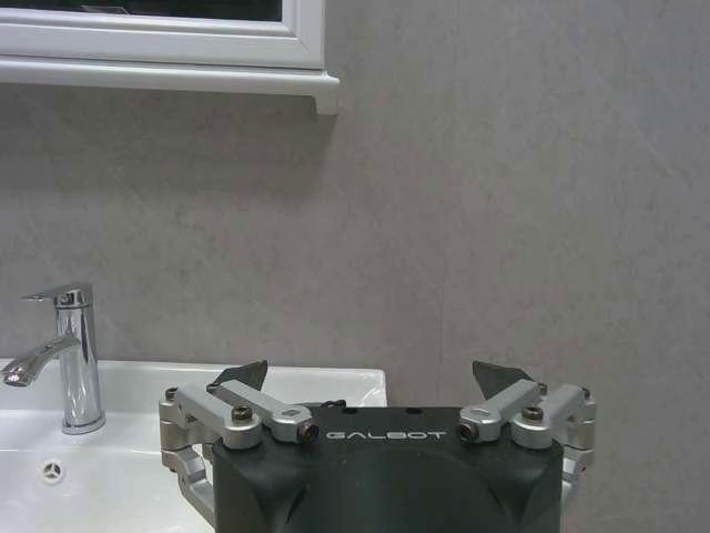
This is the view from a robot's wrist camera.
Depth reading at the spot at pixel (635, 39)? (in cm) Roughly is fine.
approximately 61 cm
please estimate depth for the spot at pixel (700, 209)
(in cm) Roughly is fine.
approximately 63 cm
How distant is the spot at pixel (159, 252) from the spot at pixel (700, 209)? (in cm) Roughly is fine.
approximately 79 cm
